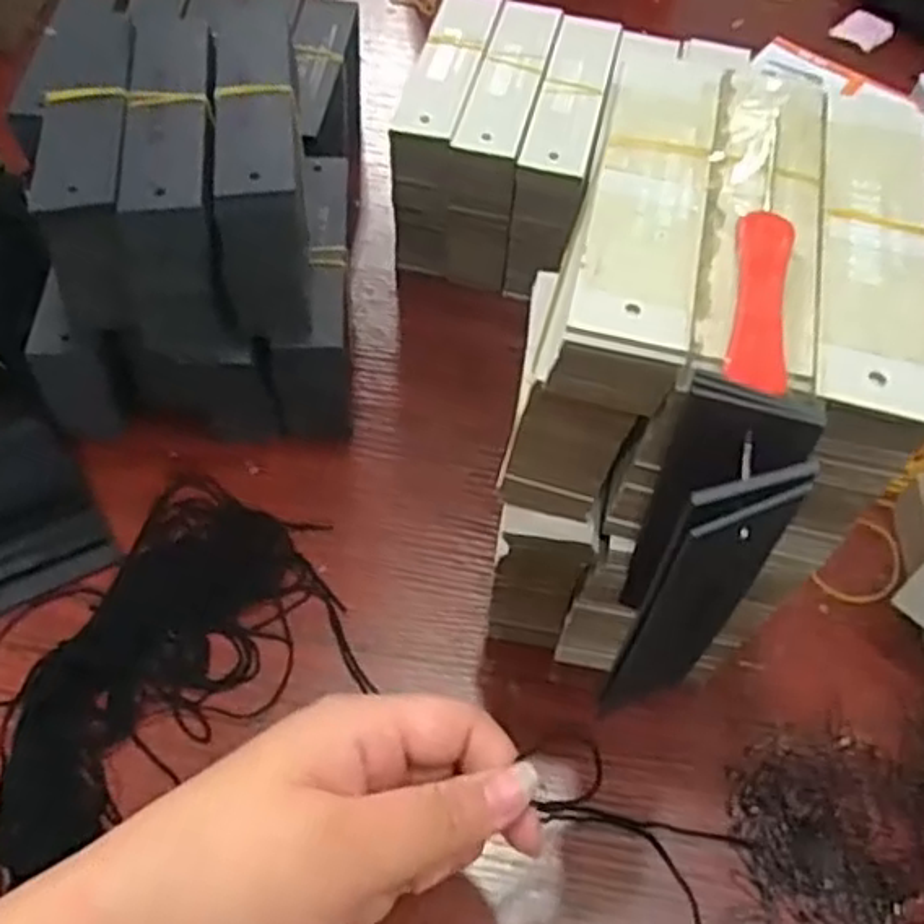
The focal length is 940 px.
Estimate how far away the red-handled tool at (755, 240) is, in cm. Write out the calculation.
Edge pixels: (777, 116), (764, 392)
Real span across the view ~ 7.6 cm
Span in pixels = sqrt((777 - 764)**2 + (392 - 116)**2) = 276 px
Distance from the camera = focal length * real span / span in pixels = 940 * 7.6 / 276 = 25.9 cm
